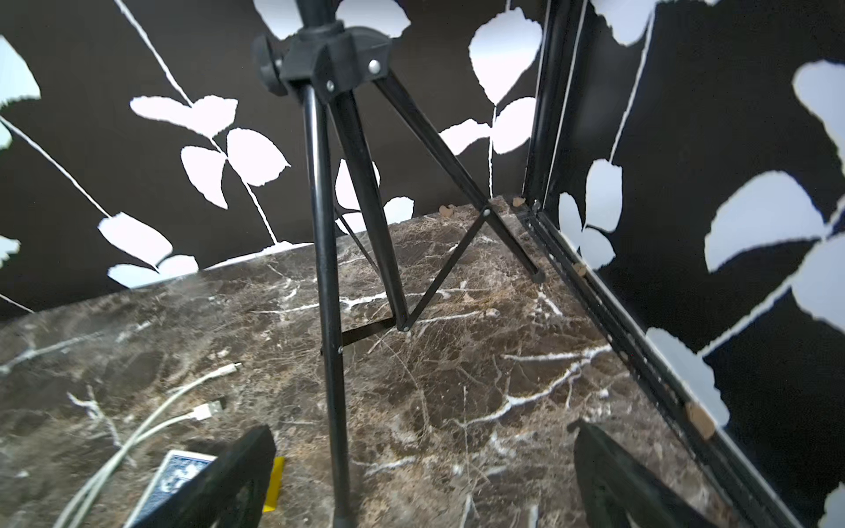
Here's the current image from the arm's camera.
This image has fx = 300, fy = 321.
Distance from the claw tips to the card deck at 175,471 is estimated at 308 millimeters.
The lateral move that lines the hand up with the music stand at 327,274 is 58 millimeters to the left.
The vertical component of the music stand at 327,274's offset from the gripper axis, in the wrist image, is 4 millimeters up.
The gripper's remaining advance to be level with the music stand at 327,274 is 101 millimeters.
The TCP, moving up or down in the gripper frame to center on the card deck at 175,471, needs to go 186 millimeters down.
